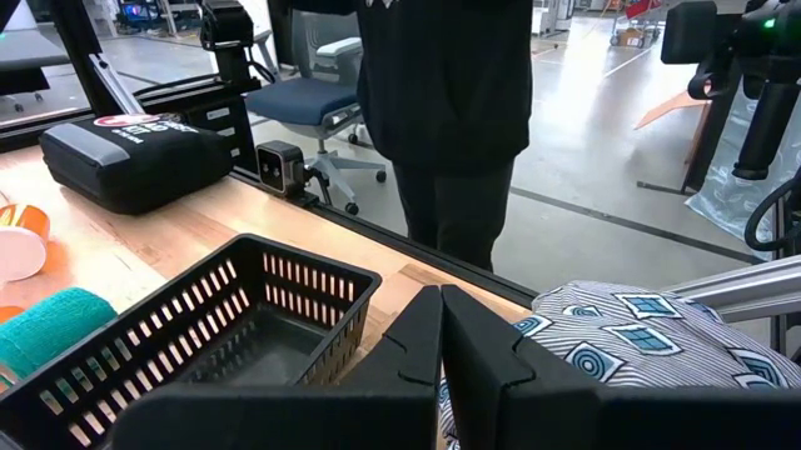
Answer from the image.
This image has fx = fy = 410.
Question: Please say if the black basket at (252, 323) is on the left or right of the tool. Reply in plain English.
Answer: With respect to the fingers, the black basket at (252, 323) is located on the left.

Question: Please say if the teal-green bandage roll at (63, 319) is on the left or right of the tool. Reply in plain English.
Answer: With respect to the fingers, the teal-green bandage roll at (63, 319) is located on the left.

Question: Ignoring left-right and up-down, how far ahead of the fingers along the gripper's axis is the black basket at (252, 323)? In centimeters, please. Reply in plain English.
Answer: Looking down the gripper's axis, the fingertips are behind the black basket at (252, 323) by 14.0 centimeters.

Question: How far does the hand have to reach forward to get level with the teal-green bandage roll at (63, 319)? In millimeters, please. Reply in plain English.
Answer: In the gripper's forward direction, the gap from the tips to the teal-green bandage roll at (63, 319) measures 100 millimeters.

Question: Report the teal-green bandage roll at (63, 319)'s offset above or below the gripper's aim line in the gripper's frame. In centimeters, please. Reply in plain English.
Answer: The gripper's vertical error to the teal-green bandage roll at (63, 319), expressed in its own frame, is 7.1 centimeters down.

